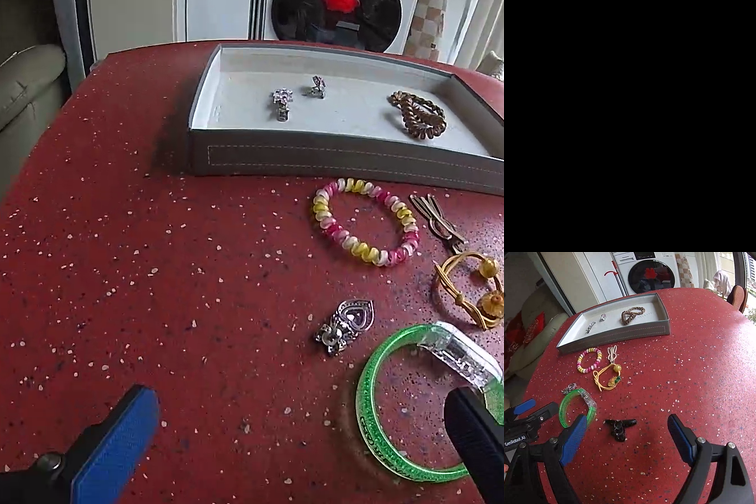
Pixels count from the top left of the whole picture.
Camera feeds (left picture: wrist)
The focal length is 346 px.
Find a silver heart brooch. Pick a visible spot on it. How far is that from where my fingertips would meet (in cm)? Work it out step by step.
Where the fingertips would meet: at (299, 379), depth ≈ 13.1 cm
Silver heart brooch: at (345, 324), depth ≈ 16.0 cm
Forward = object depth - fingertip depth = 16.0 - 13.1 = 2.9 cm
Right of the fingertips ≈ 2.1 cm
Down from the fingertips ≈ -1.8 cm
Total distance = √(forward² + right² + down²) = √(2.9² + 2.1² + (-1.8)²) = 4.0 cm
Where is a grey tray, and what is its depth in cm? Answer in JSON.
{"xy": [353, 162], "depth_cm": 21.9}
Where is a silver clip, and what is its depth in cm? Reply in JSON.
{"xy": [281, 103], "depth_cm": 27.0}
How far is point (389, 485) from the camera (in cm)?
12.5
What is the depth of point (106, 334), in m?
0.150
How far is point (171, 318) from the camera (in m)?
0.159
